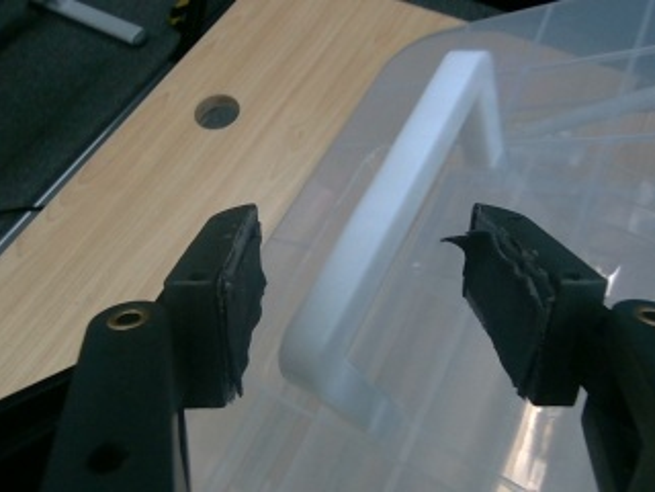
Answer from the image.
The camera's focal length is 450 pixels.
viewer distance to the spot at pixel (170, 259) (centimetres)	40.9
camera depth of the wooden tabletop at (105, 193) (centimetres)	44.4
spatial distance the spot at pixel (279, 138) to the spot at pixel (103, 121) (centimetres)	110.2
